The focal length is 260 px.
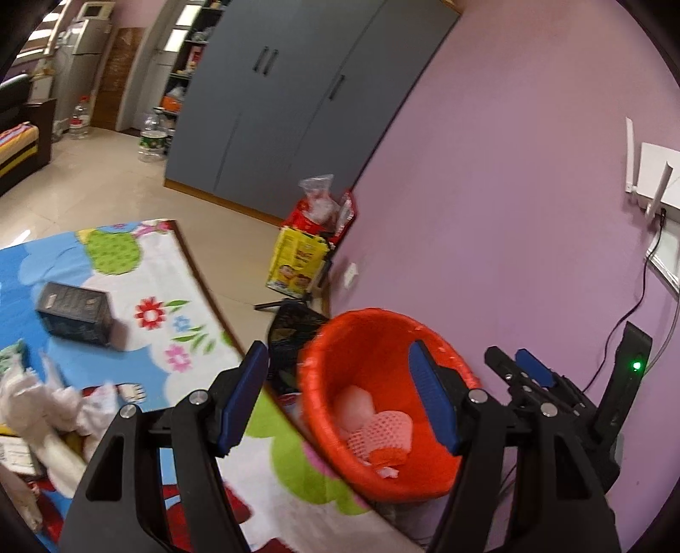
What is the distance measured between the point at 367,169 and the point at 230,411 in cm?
153.2

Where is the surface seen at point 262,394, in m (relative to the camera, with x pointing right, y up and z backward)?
(-0.074, -0.112, -0.231)

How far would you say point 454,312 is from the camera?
50.1 cm

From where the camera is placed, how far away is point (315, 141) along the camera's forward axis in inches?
53.17

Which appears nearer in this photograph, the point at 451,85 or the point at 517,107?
the point at 517,107

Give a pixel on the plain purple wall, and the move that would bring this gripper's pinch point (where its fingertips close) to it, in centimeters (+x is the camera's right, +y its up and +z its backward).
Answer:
(510, 192), offset (35.5, 21.6, -30.2)

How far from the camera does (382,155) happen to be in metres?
1.27

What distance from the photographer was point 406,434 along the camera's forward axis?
0.36 meters

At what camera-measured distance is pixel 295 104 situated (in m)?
1.20

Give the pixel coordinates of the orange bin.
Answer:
(370,317)

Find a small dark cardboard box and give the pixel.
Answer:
(75, 313)

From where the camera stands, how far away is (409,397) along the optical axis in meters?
0.41

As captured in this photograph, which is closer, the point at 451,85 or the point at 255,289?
the point at 451,85

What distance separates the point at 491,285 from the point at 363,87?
130.3 cm

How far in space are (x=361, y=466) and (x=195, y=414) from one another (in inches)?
7.26

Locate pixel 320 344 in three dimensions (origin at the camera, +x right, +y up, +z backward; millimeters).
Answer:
(-20, -70, -276)

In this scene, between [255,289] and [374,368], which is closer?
[374,368]

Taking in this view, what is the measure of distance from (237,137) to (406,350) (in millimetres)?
1464

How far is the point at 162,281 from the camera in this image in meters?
0.26

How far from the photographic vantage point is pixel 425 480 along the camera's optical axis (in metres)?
0.28
